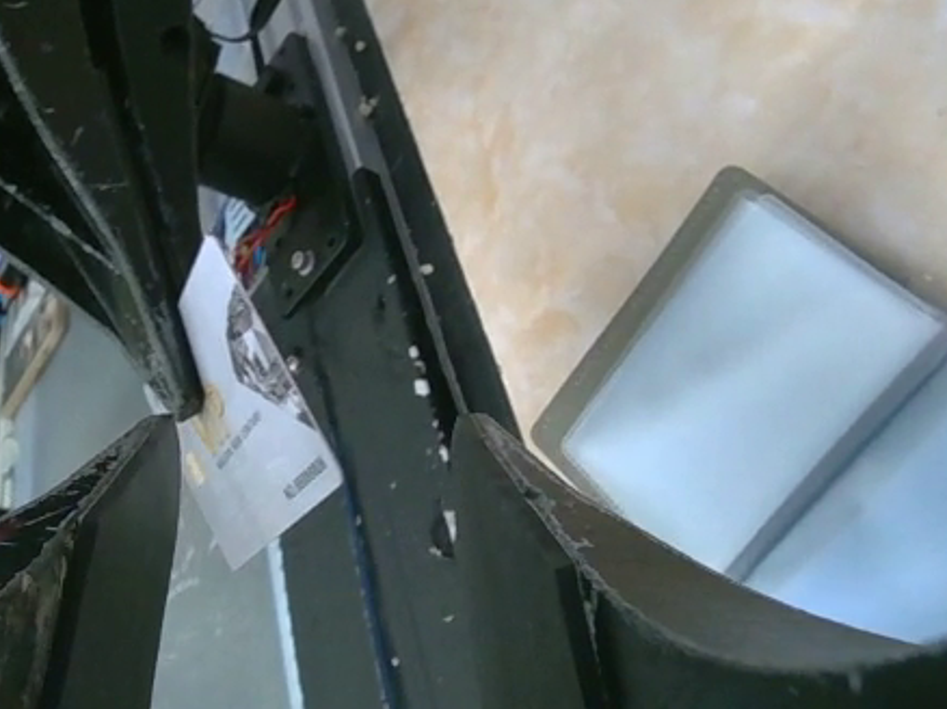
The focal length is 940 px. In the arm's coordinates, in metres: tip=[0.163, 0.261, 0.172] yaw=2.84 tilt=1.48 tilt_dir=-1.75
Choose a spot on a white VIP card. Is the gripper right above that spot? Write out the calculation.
White VIP card: at (260, 465)
Going straight down, the gripper lands at: (818, 584)
Gap right in the picture ≈ -0.044 m
Gap up in the picture ≈ 0.013 m
Picture right, in the arm's axes = (cos(yaw), sin(yaw)) = (cos(2.84), sin(2.84)) = (-0.955, 0.297)
Picture up, in the arm's axes = (-sin(yaw), cos(yaw)) = (-0.297, -0.955)
Move = gap right * picture right + gap up * picture up = -0.044 * (-0.955, 0.297) + 0.013 * (-0.297, -0.955) = (0.038, -0.025) m
New position = tip + move = (0.163, 0.261) + (0.038, -0.025) = (0.201, 0.236) m
Length of the move = sqrt(0.038^2 + (-0.025)^2) = 0.045 m
Lined up (within 0.02 m)? 0.045 >= 0.02, so no
